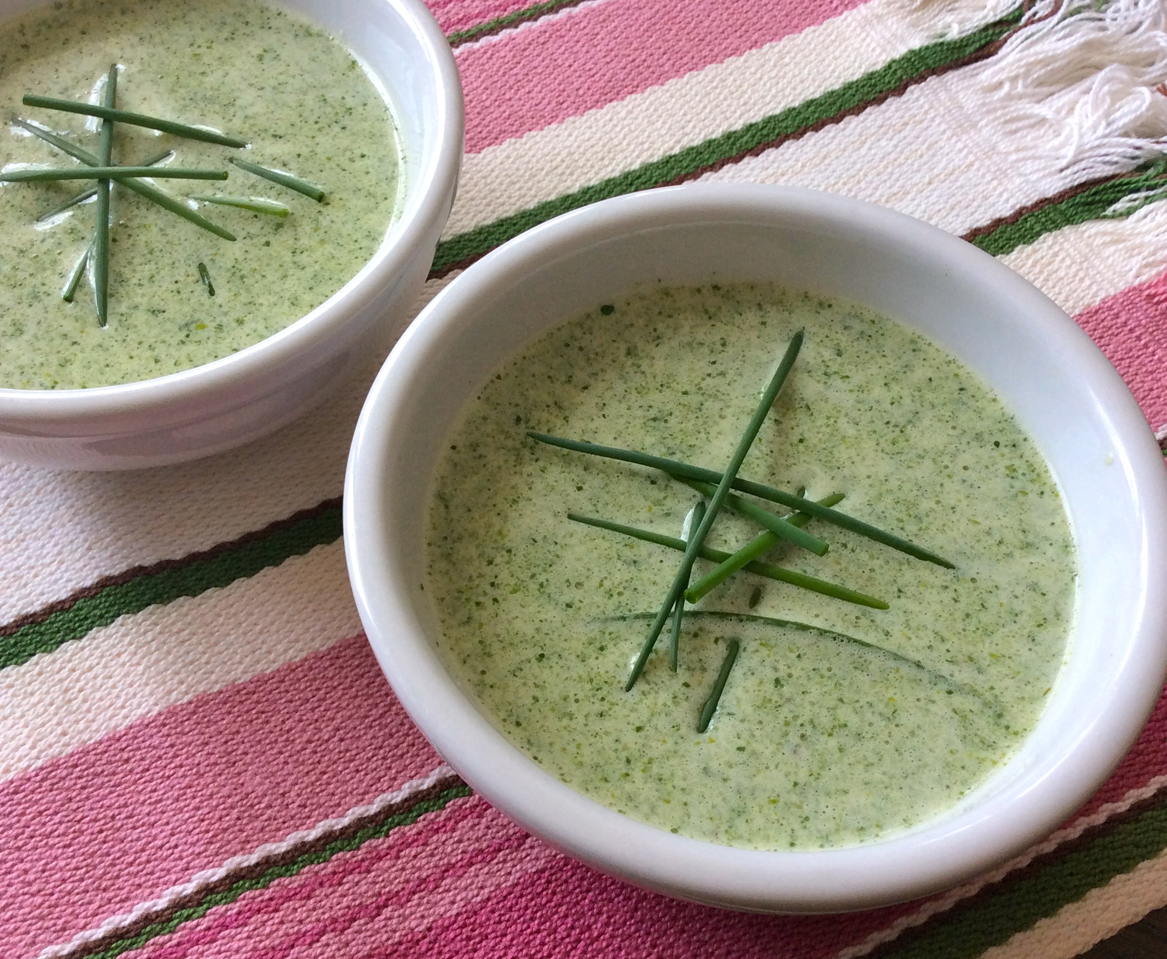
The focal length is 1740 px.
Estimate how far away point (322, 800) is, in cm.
29.6
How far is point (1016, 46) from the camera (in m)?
0.38
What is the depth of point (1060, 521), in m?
0.29
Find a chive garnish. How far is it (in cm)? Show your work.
Position in the image: (750, 490)
Endpoints: (530, 431), (953, 567)
Size in pixels = √((953 - 530)² + (567 - 431)²) = 444 px
Physical size ≈ 7.3 cm
Distance = focal length × physical size / size in pixels = 1740 × 7.3 / 444 = 28.6 cm
